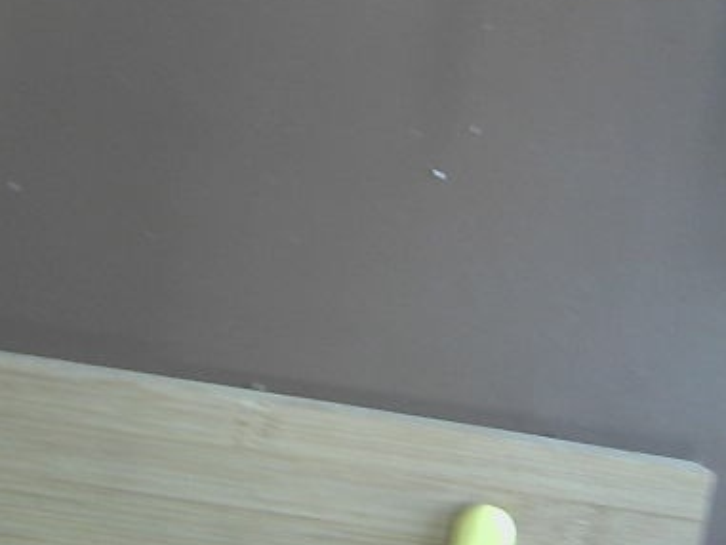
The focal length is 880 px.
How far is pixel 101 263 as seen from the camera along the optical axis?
1.124 feet

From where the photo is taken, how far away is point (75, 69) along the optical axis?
0.34 metres

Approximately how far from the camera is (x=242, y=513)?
1.113 feet

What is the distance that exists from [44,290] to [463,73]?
189mm

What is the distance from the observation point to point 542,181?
36.8 cm

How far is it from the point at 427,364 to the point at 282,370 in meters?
0.06

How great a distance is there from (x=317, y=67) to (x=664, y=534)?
0.763 feet

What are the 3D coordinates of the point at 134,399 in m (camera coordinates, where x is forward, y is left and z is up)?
(0.331, 0.086, -0.048)

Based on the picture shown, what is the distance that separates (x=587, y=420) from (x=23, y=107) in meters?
0.26

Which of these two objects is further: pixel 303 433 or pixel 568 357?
pixel 568 357

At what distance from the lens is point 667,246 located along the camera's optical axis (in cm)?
37.7

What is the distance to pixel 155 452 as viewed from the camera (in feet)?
1.09

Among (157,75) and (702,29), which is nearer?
(157,75)

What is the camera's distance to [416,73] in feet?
1.17

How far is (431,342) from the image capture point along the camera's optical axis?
36.4 centimetres

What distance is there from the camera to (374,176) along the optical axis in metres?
0.36

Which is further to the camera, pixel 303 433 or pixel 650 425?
pixel 650 425

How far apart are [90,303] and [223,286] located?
0.05m

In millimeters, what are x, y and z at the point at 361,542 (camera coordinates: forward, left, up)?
(347, 1, -103)

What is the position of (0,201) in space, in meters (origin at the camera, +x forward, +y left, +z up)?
(0.336, 0.141, 0.028)

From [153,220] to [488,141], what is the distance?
140mm
